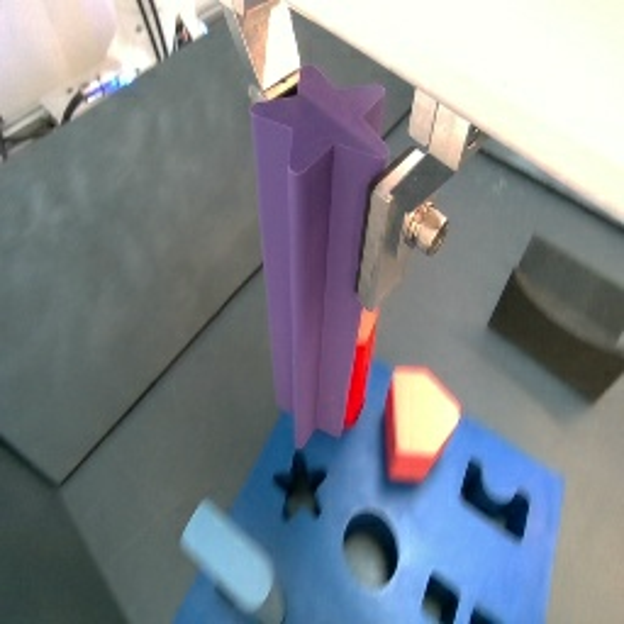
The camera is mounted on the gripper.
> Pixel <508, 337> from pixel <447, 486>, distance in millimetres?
187
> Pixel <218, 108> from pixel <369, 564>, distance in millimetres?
402
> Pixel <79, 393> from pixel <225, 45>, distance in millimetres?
339
